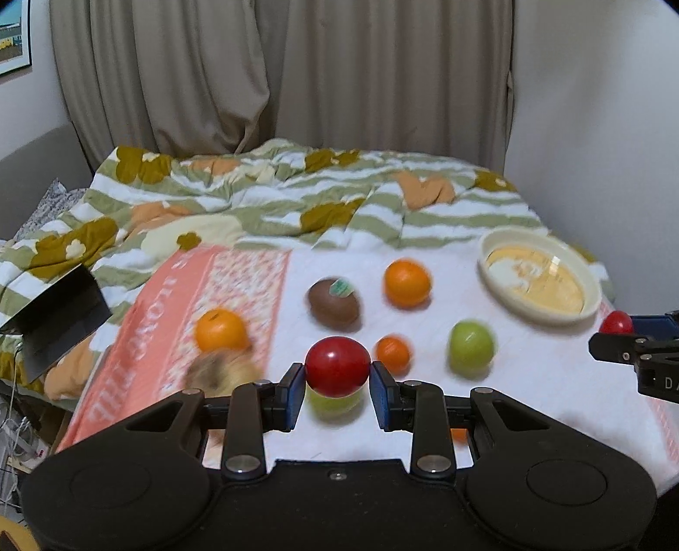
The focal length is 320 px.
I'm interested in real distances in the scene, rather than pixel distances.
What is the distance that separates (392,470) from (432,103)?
1.588 m

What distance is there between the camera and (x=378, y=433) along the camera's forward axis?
0.842 feet

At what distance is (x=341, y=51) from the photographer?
1.184 metres

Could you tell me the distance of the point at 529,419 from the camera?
0.253 ft

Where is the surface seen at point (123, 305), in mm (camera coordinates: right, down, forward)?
(-510, 62, 644)

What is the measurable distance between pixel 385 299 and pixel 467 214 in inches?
27.07

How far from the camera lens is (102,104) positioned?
43.57 inches

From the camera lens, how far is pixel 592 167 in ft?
2.561

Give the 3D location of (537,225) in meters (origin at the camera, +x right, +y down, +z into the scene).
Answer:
(0.618, -0.166, 0.874)

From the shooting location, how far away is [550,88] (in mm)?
898

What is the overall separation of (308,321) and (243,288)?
4.12 inches

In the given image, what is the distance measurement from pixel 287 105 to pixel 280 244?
0.868 metres

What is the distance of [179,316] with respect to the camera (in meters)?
0.362

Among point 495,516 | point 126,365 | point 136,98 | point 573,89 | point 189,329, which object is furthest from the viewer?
point 136,98

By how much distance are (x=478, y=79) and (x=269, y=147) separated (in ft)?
3.368

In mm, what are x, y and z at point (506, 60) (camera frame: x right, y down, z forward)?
(750, -995, 1087)

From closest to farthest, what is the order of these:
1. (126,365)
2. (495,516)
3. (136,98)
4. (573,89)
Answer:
(495,516) < (126,365) < (573,89) < (136,98)

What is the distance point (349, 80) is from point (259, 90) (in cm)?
40.1

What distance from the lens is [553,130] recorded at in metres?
0.949

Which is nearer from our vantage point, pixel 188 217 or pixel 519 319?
pixel 519 319

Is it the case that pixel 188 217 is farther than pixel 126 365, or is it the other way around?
pixel 188 217

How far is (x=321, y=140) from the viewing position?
149.2 cm
